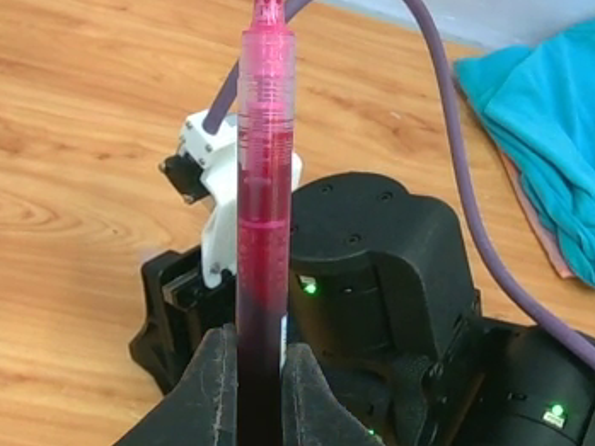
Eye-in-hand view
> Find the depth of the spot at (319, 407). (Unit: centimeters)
Estimated at 9.9 centimeters.
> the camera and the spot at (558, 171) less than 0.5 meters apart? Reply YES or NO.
NO.
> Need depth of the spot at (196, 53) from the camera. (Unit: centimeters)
I'd say 61.2 centimeters.
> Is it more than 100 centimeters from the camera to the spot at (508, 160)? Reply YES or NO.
NO.
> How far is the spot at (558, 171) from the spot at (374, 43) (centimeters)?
Roughly 22.3 centimeters in a straight line.
